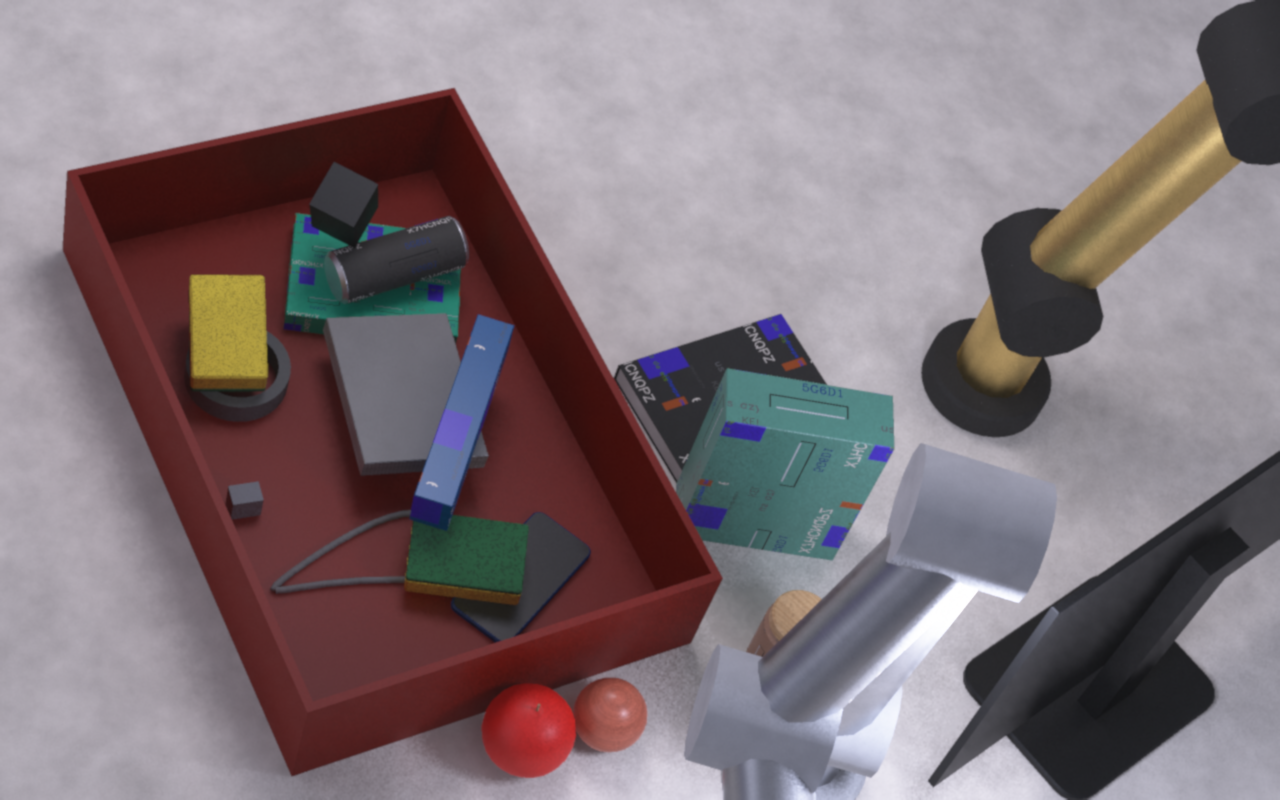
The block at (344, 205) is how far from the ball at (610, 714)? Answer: approximately 0.54 meters
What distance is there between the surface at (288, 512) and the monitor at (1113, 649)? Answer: approximately 0.77 meters
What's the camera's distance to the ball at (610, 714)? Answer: approximately 2.17 meters
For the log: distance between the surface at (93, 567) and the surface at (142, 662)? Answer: approximately 0.11 meters
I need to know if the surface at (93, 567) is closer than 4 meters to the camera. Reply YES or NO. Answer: YES
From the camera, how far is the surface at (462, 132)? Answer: approximately 2.46 meters
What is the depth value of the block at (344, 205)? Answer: approximately 2.32 meters
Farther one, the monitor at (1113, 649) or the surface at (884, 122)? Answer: the surface at (884, 122)
